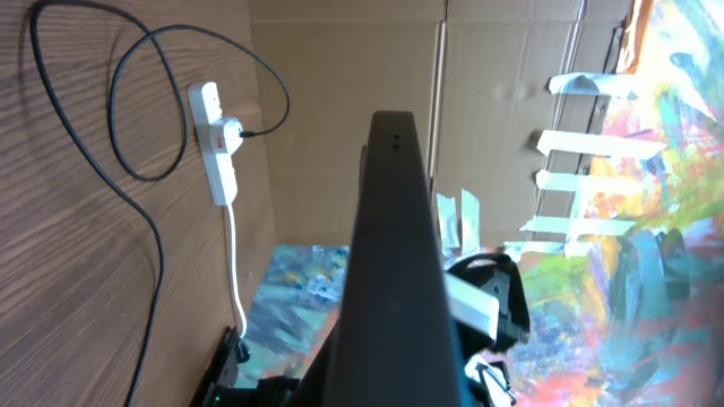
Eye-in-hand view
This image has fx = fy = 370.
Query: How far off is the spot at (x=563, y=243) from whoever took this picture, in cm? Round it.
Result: Maybe 108 centimeters.
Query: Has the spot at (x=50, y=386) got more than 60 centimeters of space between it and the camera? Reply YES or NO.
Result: NO.
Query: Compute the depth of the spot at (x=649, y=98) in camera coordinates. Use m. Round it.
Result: Its depth is about 0.89 meters.
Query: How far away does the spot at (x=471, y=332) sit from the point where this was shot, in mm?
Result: It's about 184 millimeters away.
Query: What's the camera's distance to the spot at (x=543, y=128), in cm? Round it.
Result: Its depth is about 92 centimeters.
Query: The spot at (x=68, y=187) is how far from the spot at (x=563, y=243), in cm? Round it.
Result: Roughly 115 centimeters.
